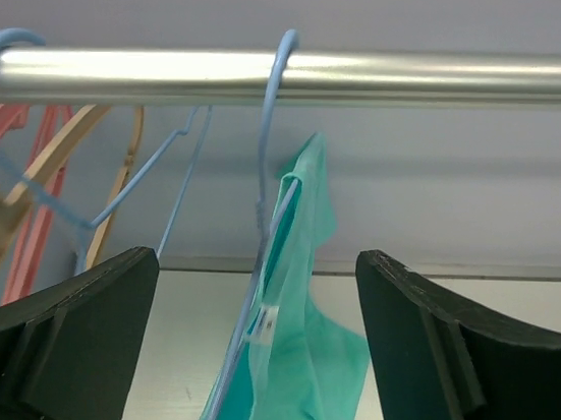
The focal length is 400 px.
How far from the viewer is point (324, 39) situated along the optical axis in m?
0.389

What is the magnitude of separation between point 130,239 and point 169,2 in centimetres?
42.1

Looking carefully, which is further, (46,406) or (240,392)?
(240,392)

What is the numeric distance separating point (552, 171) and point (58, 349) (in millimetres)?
613

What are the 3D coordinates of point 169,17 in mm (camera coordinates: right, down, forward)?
(-105, -182, 371)

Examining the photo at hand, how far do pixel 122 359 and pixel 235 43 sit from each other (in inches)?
13.60

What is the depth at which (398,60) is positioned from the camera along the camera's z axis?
0.137 m

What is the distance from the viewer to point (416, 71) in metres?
0.137

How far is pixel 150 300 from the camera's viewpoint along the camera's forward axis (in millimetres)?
143

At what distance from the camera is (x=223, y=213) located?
0.611m

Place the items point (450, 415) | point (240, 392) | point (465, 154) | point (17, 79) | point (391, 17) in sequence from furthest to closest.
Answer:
1. point (465, 154)
2. point (391, 17)
3. point (240, 392)
4. point (17, 79)
5. point (450, 415)

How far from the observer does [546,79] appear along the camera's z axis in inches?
5.31

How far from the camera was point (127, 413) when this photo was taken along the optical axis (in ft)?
1.765

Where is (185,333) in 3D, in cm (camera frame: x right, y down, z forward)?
(-14.6, 19.0, 60.9)

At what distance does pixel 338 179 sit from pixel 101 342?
18.55 inches

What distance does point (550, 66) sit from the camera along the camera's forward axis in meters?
0.135

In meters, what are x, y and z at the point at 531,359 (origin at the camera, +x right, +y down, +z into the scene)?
(0.032, 0.019, 0.052)

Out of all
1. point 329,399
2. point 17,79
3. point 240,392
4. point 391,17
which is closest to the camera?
point 17,79

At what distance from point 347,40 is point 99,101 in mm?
315

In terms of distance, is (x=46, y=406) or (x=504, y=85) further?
(x=504, y=85)

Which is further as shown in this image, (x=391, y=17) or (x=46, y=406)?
(x=391, y=17)

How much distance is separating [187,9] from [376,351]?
1.156ft

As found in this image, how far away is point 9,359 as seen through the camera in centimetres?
6.7
